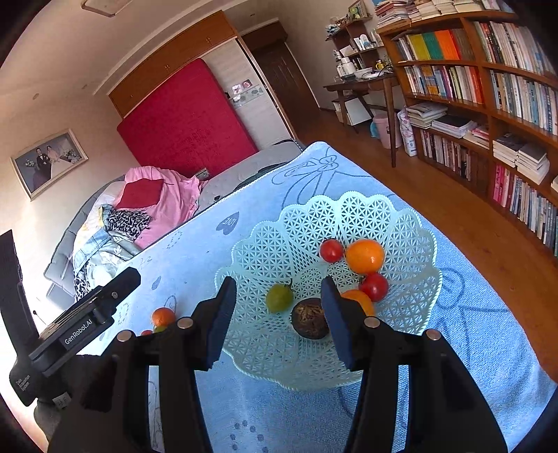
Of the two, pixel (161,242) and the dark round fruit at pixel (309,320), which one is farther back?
Pixel (161,242).
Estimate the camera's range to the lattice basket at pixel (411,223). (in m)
0.176 meters.
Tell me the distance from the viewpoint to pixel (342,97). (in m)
2.199 meters.
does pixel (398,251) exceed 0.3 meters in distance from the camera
No.
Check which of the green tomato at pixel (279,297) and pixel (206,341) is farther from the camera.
The green tomato at pixel (279,297).
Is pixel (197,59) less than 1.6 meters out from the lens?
No.
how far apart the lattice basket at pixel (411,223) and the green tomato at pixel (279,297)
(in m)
0.151 meters.
